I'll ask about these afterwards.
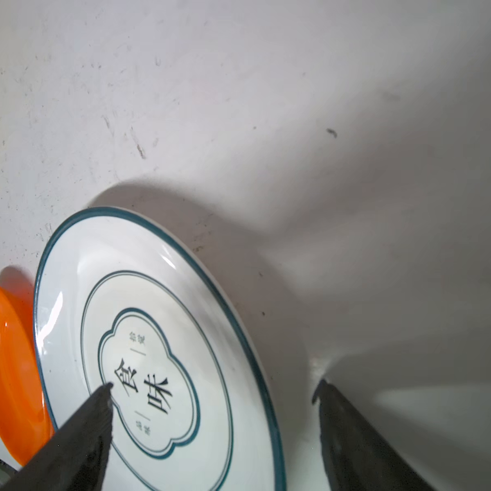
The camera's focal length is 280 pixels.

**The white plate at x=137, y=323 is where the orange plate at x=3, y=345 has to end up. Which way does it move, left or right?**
right

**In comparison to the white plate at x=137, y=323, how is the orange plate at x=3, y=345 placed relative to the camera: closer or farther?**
farther

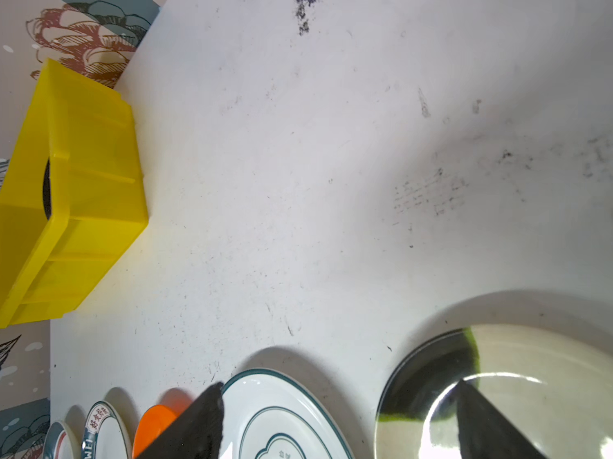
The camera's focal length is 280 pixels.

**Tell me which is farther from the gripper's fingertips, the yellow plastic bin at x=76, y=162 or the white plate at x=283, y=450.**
yellow plastic bin

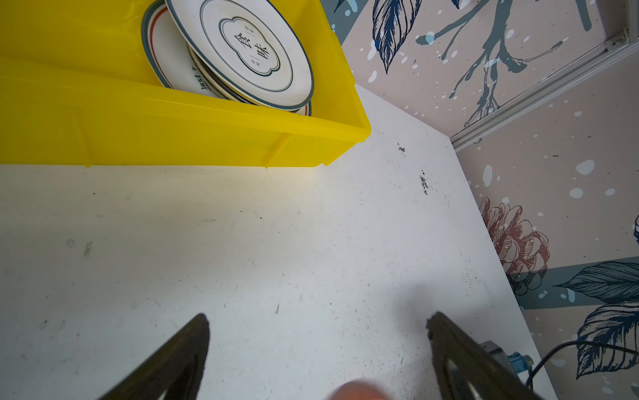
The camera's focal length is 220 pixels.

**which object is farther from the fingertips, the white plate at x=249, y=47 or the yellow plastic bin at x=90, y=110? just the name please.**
white plate

